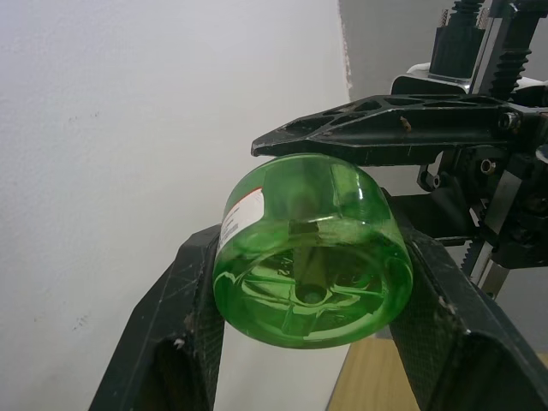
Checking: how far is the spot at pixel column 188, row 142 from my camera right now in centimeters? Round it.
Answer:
22
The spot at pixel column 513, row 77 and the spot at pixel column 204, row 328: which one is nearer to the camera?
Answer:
spot at pixel column 204, row 328
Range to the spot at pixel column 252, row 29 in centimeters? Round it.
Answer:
28
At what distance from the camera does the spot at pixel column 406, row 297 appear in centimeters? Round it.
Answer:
7
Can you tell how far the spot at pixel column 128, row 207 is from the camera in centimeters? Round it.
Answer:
18
